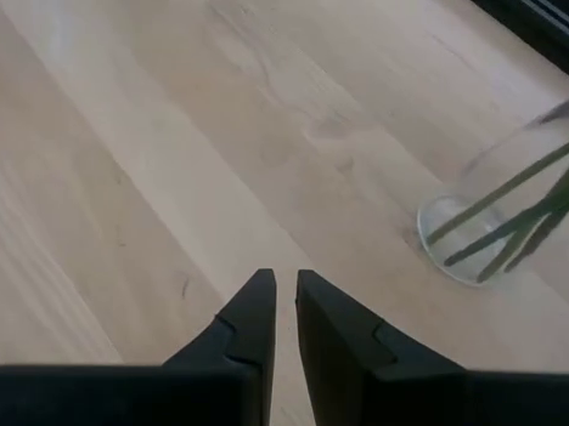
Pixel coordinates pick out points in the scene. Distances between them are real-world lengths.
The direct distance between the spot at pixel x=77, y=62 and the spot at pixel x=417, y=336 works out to 234 millimeters.
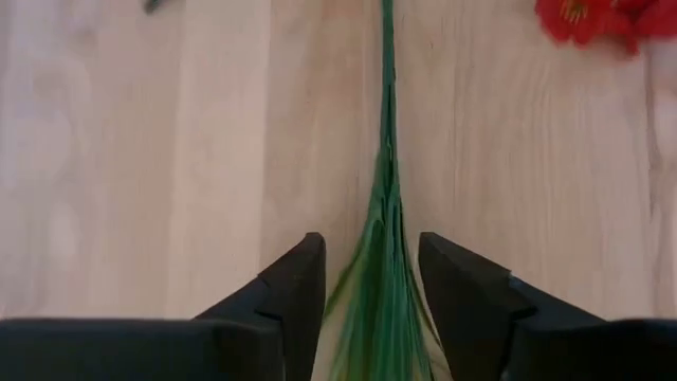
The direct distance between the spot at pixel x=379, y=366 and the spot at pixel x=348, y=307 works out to 28 millimeters.
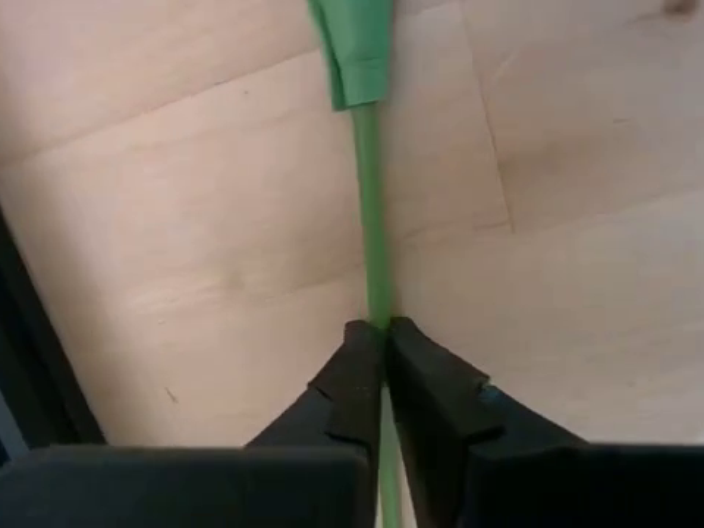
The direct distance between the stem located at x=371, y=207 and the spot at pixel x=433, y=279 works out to 17 millimeters.
